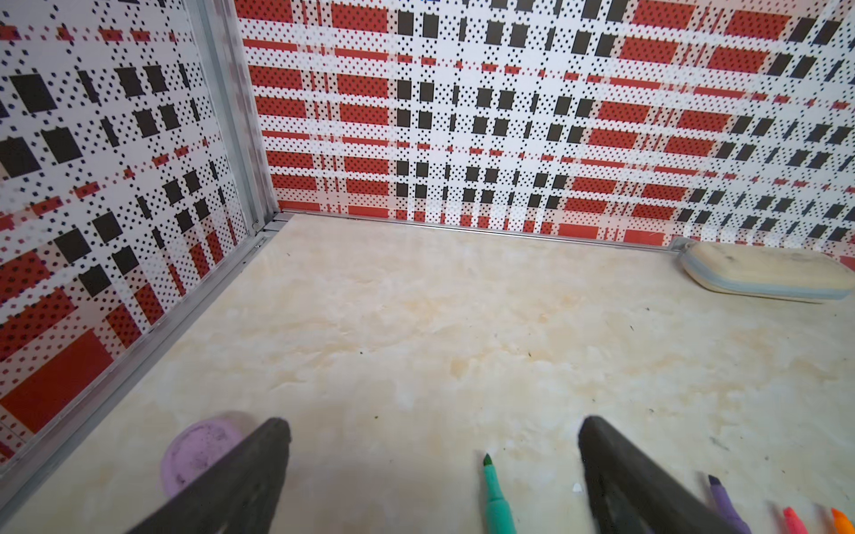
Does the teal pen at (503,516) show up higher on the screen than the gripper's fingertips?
no
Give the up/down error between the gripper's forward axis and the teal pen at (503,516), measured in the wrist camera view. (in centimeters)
down by 11.1cm
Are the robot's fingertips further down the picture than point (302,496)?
no
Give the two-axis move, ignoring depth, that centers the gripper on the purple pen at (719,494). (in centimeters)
right by 18.6cm, down by 12.3cm
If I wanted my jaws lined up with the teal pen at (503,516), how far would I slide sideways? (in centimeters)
right by 4.1cm
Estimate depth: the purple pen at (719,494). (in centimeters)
19.3cm
